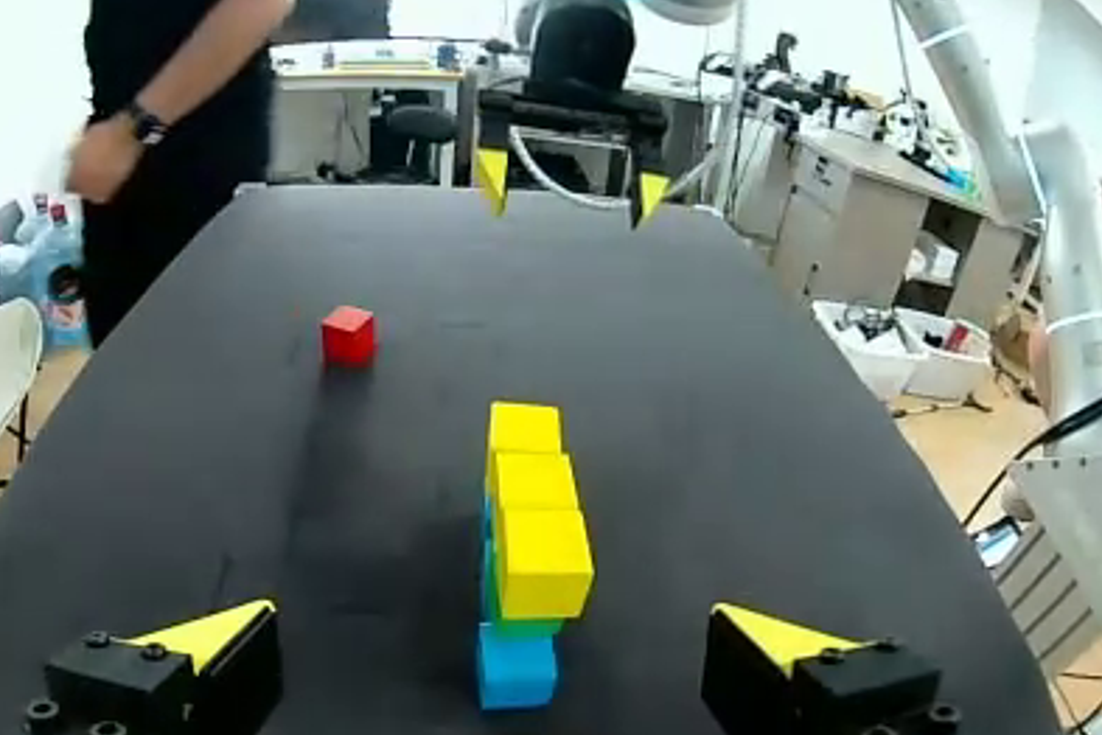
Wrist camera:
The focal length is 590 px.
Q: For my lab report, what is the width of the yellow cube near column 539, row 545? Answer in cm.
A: 3.3 cm
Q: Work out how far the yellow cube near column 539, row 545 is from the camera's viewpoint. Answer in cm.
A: 20.6 cm
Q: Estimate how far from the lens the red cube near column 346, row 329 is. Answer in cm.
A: 42.0 cm
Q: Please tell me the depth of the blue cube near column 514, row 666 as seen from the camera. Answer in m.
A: 0.226 m
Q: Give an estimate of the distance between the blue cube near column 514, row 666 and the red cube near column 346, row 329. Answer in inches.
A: 10.9 in
